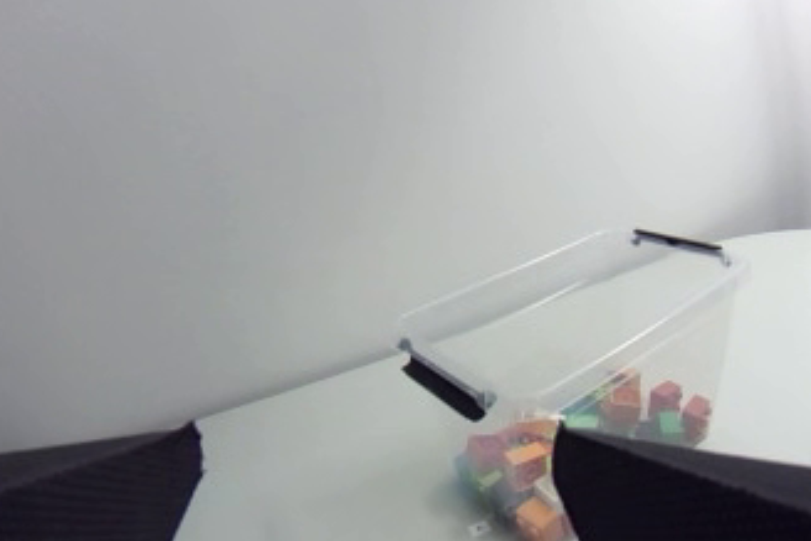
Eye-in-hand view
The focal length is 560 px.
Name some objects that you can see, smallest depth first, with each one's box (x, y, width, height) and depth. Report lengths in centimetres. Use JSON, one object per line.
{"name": "orange block", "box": [502, 417, 57, 28], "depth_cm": 35.0}
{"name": "orange block", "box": [504, 442, 47, 45], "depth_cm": 37.2}
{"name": "orange block", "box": [601, 383, 42, 44], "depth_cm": 37.5}

